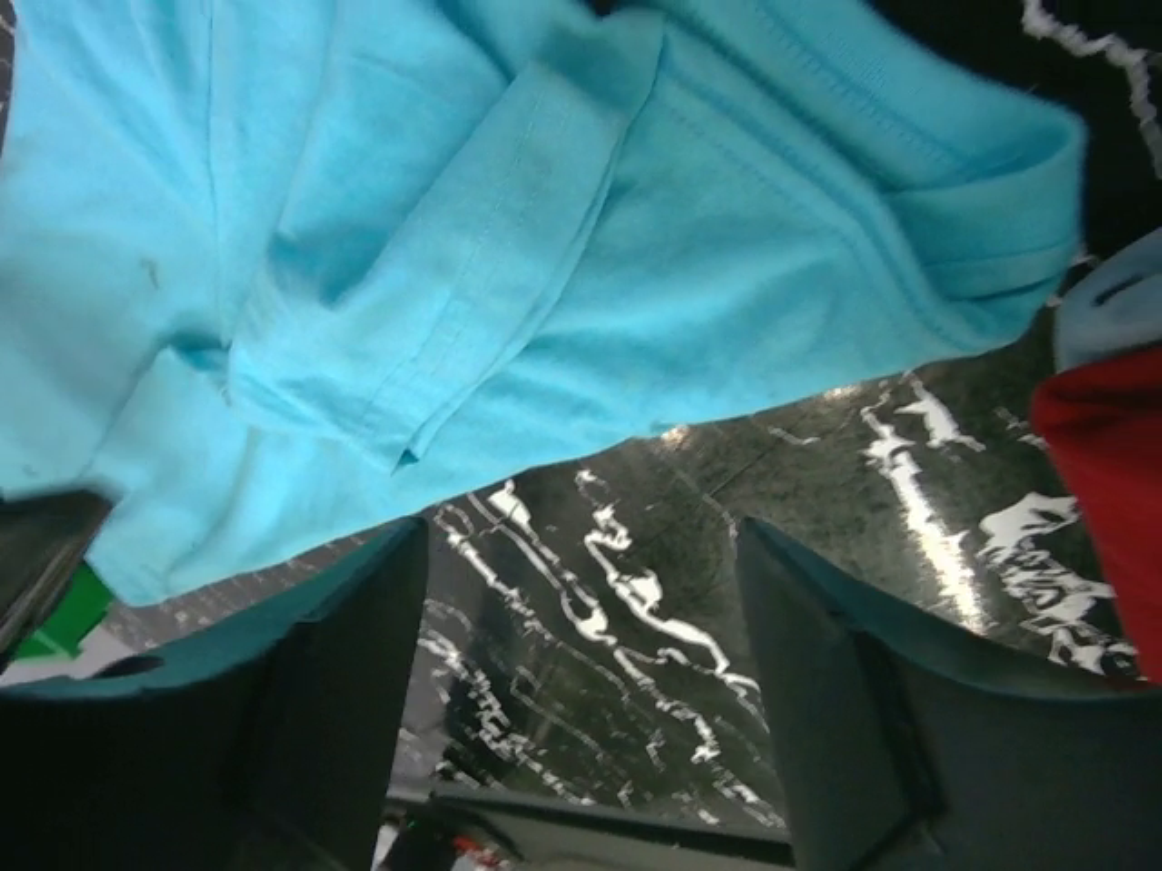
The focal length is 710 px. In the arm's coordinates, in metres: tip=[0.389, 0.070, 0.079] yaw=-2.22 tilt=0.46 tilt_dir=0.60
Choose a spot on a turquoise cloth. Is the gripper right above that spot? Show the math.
Turquoise cloth: pixel (353, 262)
Where the gripper would land: (665, 397)
Error right in the image ≈ -0.087 m
Error up in the image ≈ 0.024 m
Image right, in the arm's axes = (cos(yaw), sin(yaw)) = (cos(-2.22), sin(-2.22)) = (-0.605, -0.797)
Image up, in the arm's axes = (-sin(yaw), cos(yaw)) = (0.797, -0.605)
Move = error right × image right + error up × image up = -0.087 × (-0.605, -0.797) + 0.024 × (0.797, -0.605) = (0.072, 0.055) m
Goal = tip + move = (0.389, 0.070) + (0.072, 0.055) = (0.461, 0.125) m
Length of the move = √(0.072² + 0.055²) = 0.091 m
Lined up (within 0.02 m)? 0.091 ≥ 0.02, so no
